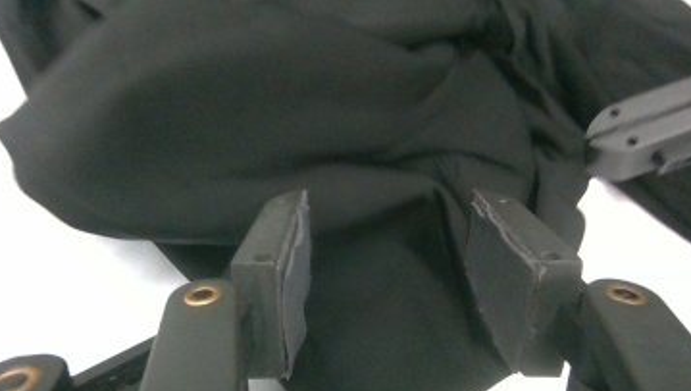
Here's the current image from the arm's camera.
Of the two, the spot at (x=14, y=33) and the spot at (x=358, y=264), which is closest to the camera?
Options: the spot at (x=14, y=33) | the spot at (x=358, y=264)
the spot at (x=358, y=264)
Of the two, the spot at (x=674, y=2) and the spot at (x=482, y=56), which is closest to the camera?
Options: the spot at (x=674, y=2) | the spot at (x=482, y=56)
the spot at (x=482, y=56)
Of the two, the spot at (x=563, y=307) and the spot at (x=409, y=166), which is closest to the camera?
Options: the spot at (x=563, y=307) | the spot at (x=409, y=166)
the spot at (x=563, y=307)
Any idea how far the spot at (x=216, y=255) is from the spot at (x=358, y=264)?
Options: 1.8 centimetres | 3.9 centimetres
3.9 centimetres
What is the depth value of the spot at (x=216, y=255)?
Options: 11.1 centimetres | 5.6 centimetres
11.1 centimetres
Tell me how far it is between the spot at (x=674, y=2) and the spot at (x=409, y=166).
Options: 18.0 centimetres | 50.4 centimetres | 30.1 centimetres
30.1 centimetres
